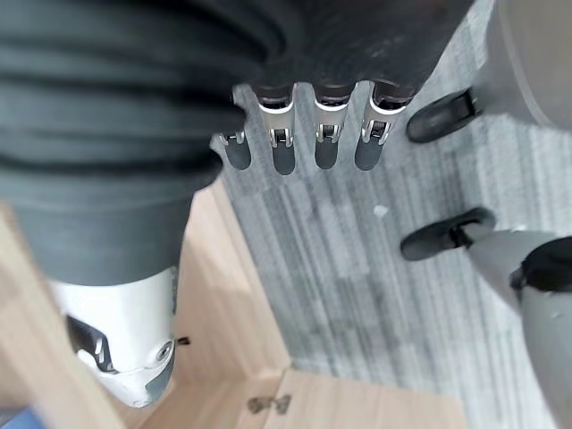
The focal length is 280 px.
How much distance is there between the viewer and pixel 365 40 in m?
0.063

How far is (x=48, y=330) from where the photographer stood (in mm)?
256

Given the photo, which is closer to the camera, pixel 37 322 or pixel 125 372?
pixel 125 372

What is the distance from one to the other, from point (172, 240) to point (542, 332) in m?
0.279

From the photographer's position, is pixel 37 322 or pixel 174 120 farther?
pixel 37 322

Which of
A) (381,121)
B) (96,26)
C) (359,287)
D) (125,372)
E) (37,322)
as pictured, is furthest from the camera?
(359,287)

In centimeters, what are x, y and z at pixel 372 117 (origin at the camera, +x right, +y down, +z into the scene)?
(4.6, -5.2, 13.0)

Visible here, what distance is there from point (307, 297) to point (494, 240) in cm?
39.9

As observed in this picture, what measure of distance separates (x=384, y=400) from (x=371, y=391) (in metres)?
0.032

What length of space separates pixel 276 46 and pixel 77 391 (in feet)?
1.171

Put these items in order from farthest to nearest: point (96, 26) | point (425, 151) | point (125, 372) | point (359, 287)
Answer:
1. point (359, 287)
2. point (425, 151)
3. point (125, 372)
4. point (96, 26)

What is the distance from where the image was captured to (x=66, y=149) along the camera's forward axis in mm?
44

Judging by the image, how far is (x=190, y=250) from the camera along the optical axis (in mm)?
638

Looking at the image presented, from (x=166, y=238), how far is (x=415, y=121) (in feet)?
1.860

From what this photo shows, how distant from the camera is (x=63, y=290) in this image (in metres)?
0.064

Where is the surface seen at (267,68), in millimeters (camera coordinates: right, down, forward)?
(-2, -39, 68)

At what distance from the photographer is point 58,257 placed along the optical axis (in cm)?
5.6

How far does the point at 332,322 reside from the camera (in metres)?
0.682

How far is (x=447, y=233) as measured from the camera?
0.536 meters

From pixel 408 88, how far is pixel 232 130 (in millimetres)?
73

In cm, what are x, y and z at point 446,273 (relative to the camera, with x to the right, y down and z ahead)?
(36.1, 9.3, 58.8)

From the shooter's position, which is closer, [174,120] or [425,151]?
[174,120]

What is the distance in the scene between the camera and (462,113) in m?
0.469
